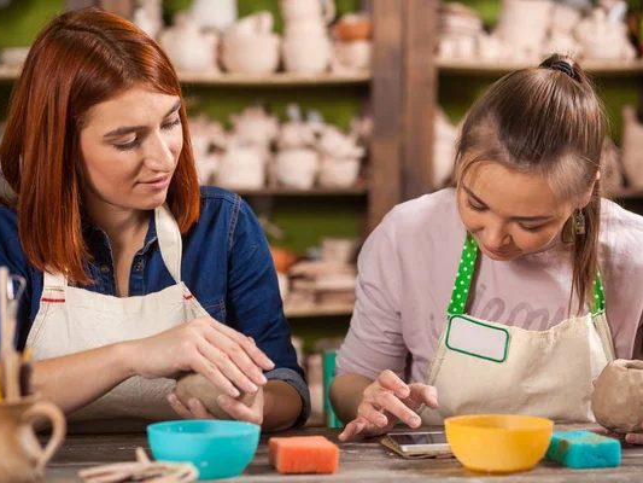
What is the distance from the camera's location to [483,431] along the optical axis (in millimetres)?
1171

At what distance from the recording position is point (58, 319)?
1.68 m

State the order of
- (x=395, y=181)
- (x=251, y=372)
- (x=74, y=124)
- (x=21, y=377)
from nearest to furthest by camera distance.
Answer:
(x=21, y=377), (x=251, y=372), (x=74, y=124), (x=395, y=181)

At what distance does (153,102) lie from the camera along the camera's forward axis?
1628 mm

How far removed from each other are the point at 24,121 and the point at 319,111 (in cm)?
233

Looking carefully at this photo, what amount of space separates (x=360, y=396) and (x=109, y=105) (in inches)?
26.3

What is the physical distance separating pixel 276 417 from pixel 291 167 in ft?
6.96

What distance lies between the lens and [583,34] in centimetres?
374

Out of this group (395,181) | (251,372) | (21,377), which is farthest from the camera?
(395,181)

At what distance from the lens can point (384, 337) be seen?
1.83 meters

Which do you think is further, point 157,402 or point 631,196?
point 631,196

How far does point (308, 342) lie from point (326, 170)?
2.45ft

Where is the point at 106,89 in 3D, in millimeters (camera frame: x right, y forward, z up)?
(-363, 1614, 256)

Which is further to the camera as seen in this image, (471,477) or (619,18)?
(619,18)

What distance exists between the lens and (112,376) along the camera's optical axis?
4.75ft

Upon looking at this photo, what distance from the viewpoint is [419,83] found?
3579mm

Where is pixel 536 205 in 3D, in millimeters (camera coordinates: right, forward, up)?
(344, 1524, 57)

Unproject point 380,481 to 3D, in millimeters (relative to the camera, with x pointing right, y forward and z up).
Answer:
(72, 1164, -293)

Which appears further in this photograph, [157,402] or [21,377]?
[157,402]

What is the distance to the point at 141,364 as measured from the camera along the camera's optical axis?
1.41 metres

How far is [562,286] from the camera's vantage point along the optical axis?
1781 millimetres

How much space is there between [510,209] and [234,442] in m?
0.63

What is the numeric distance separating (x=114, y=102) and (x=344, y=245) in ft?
7.07
